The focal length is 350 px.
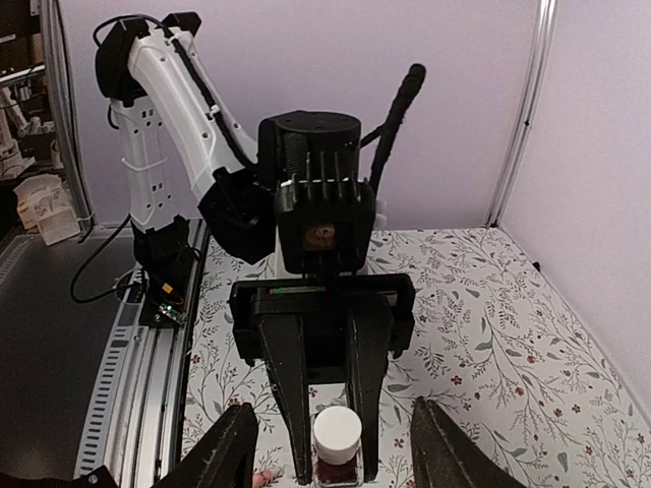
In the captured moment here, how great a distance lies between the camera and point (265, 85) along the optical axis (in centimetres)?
60.7

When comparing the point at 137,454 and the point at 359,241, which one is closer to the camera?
the point at 359,241

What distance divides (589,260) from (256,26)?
0.78 meters

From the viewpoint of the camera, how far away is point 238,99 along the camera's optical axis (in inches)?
24.11

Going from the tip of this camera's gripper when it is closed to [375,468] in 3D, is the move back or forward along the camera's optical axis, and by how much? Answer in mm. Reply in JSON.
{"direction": "forward", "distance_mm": 28}

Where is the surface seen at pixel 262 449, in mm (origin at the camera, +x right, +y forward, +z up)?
(-76, 357, -248)

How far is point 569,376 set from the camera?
0.45 metres

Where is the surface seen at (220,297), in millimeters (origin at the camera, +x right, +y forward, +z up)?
(-179, 561, -94)

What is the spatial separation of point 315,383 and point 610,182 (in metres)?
0.65

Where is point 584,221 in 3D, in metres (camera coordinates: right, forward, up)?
(0.523, 0.568, 0.042)

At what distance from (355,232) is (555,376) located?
21.13 inches

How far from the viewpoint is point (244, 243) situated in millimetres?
276

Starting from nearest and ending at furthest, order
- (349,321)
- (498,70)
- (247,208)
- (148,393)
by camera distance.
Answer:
(349,321)
(247,208)
(148,393)
(498,70)

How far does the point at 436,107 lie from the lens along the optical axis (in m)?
0.68

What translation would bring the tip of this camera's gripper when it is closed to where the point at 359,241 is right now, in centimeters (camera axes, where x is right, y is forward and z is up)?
(1.1, 3.6, 5.2)

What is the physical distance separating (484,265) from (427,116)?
34.2cm

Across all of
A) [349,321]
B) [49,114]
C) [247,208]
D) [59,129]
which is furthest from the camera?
[49,114]

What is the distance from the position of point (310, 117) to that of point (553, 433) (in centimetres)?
51.1

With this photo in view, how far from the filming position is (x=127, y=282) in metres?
0.57

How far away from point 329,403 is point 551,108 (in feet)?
2.45

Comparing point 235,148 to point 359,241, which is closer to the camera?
point 359,241

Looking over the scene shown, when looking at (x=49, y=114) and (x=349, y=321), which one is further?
(x=49, y=114)

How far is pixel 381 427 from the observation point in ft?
1.29

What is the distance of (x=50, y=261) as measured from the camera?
1.907 ft

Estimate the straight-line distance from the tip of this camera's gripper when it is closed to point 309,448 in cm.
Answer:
4.7

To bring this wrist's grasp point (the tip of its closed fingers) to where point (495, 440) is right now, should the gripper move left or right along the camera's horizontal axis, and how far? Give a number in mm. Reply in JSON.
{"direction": "right", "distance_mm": 223}

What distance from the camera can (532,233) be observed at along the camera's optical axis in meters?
0.73
